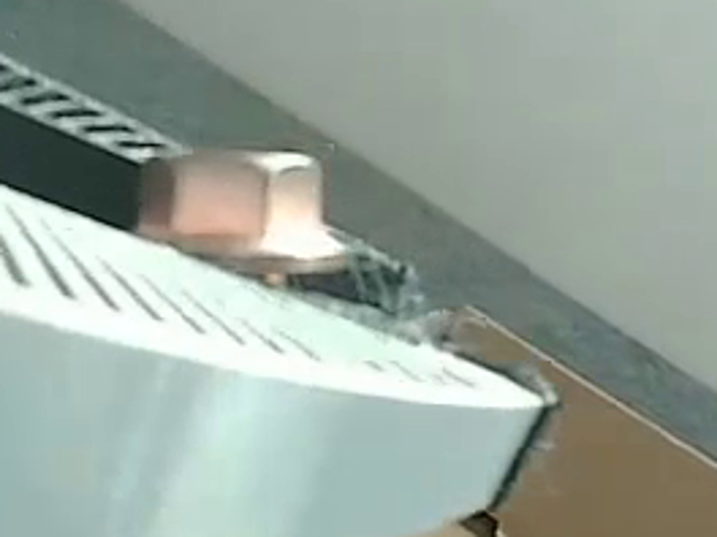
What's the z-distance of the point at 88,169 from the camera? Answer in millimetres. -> 126 millimetres
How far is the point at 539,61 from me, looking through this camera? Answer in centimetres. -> 53.9 centimetres
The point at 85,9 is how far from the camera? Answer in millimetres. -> 693 millimetres
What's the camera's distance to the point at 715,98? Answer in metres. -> 0.491 metres
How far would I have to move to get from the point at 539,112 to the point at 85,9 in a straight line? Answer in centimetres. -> 28.6 centimetres
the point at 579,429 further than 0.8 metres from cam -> No
